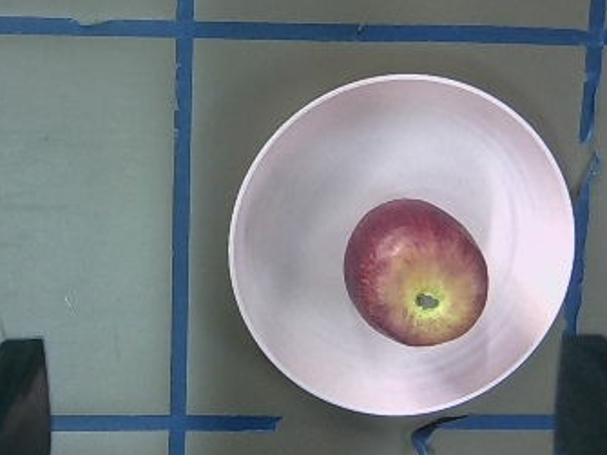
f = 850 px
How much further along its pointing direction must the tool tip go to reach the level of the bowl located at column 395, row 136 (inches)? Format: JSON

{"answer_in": 13.1}

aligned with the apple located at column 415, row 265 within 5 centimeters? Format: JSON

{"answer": false}

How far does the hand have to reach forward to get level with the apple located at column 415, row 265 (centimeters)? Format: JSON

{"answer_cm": 25.9}

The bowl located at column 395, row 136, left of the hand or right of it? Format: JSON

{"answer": "right"}

